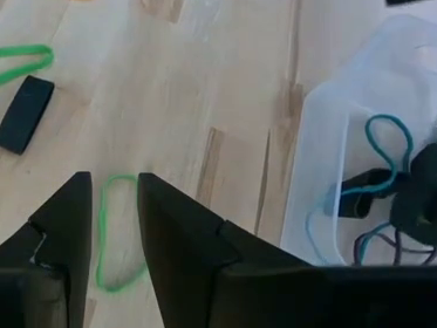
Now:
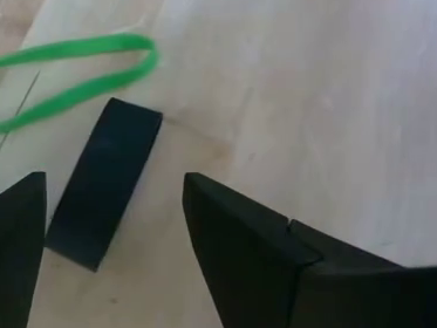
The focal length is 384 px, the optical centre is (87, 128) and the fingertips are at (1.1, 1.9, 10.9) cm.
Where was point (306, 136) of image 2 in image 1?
[126, 97]
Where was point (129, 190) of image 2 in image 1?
[38, 118]
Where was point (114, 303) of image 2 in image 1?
[28, 173]
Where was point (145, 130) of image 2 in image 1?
[45, 89]
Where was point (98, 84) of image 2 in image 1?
[22, 69]
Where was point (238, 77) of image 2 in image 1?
[94, 68]
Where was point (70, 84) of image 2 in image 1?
[8, 69]
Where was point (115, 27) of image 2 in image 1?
[31, 41]
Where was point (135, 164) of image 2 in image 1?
[40, 104]
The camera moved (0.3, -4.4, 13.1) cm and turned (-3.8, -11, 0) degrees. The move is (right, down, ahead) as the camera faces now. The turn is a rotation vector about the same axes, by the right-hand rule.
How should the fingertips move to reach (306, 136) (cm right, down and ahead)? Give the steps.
Match in image 1: (126, 97)
Lens distortion: small
Without the rotation = (126, 97) rotated by (3.8, 11, 0) degrees = (204, 69)
Parallax in x = 204 - 306 = -102 px
Pixels from centre = 204 - 87 = 117 px
Depth = (focal length × move right - pixels from centre × move ahead) / parallax = (384 × 0.3 - 117 × 13.1) / (-102) = (115.2 - 1532.7) / (-102) = -1417.5 / (-102) = 13.9 cm
Right of the camera = (x - centre x) × depth / focal length = (306 - 87) × 13.9 / 384 = 7.9 cm
Down from the camera = (y - centre y) × depth / focal length = (136 - 128) × 13.9 / 384 = 0.3 cm
From the fingertips = (right, down, depth) - fingertips = (7.9, 0.3, 13.9) - (1.1, 1.9, 10.9) = (6.8, -1.6, 3.0) cm
Between the fingers? no
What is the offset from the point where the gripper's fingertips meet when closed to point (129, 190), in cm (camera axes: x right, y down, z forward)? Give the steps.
Match in image 1: (38, 118)
Lens distortion: small
Without the rotation = (38, 118) rotated by (3.8, 11, 0) degrees = (112, 92)
Parallax in y = 92 - 190 = -98 px
Pixels from centre = 92 - 128 = -36 px
Depth = (focal length × move down - pixels from centre × move ahead) / parallax = (384 × (-4.4) - (-36) × 13.1) / (-98) = (-1689.6 - (-471.6)) / (-98) = -1218 / (-98) = 12.4 cm
Right of the camera = (x - centre x) × depth / focal length = (129 - 87) × 12.4 / 384 = 1.4 cm
Down from the camera = (y - centre y) × depth / focal length = (190 - 128) × 12.4 / 384 = 2.0 cm
From the fingertips = (right, down, depth) - fingertips = (1.4, 2.0, 12.4) - (1.1, 1.9, 10.9) = (0.3, 0.1, 1.5) cm
Between the fingers? maybe
